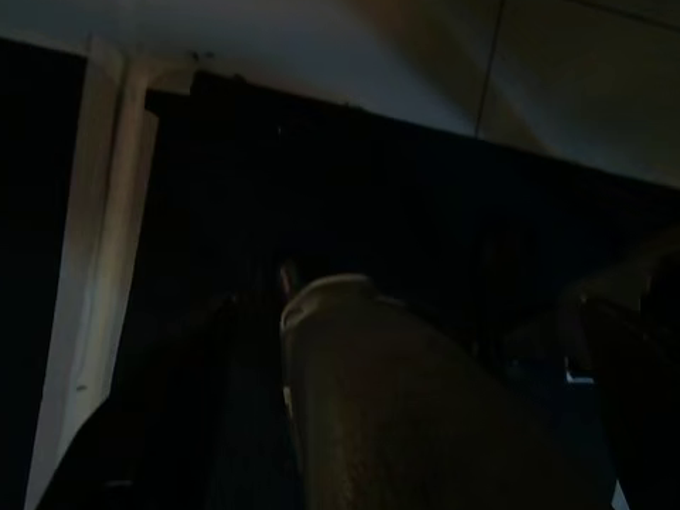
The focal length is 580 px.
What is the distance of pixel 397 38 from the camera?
0.58 m

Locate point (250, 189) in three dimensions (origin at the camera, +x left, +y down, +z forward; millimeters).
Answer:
(89, -66, 585)

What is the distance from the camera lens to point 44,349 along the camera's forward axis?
0.55 meters

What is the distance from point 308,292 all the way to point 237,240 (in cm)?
29.8

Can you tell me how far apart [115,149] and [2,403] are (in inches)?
9.95

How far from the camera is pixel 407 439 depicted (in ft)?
0.38

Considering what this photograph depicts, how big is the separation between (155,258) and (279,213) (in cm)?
12.7

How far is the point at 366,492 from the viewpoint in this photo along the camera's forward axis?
105 mm

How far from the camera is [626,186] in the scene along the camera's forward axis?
0.65 meters

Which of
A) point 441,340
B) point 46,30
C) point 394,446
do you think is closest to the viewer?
point 394,446

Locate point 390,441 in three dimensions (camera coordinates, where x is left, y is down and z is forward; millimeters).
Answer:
(-10, 37, 115)

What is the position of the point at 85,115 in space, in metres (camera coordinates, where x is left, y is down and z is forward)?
(0.228, -0.125, 0.534)

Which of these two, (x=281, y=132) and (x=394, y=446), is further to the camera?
(x=281, y=132)

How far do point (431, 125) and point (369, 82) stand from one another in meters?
0.08

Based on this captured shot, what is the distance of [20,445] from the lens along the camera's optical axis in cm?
55.1

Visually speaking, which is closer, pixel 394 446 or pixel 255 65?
pixel 394 446

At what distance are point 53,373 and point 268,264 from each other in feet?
0.72

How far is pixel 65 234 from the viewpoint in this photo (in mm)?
542

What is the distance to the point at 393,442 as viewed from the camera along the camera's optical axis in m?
0.12

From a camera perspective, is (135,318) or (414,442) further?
(135,318)

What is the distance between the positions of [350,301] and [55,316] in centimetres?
41.2

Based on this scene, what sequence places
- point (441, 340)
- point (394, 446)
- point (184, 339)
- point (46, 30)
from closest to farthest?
point (184, 339), point (394, 446), point (441, 340), point (46, 30)

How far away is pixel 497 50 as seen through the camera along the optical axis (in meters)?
0.60
